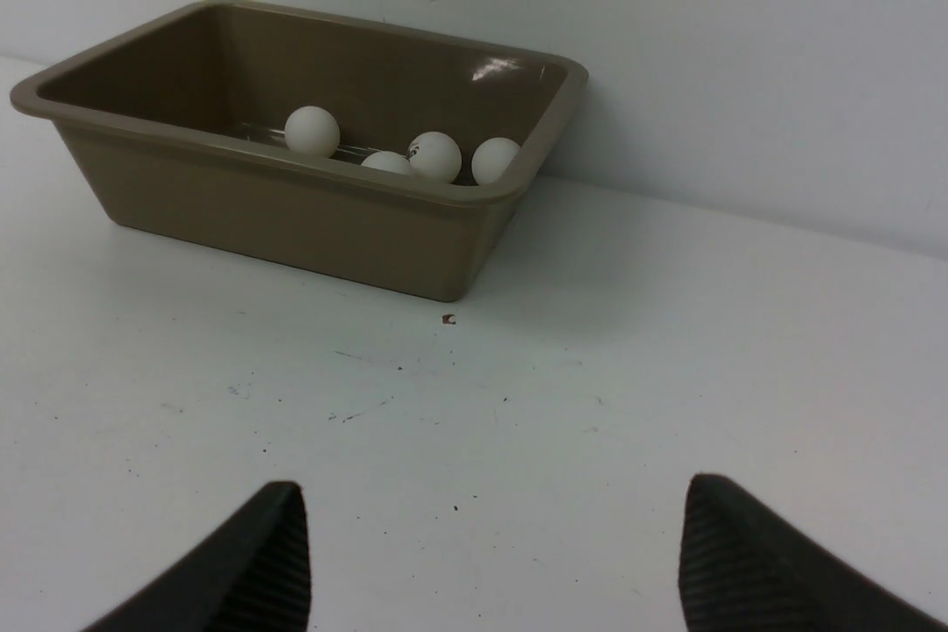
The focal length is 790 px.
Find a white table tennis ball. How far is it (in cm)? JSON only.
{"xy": [312, 134], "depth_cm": 57.8}
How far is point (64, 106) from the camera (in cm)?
44.7
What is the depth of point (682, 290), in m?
0.506
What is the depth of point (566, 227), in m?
0.559
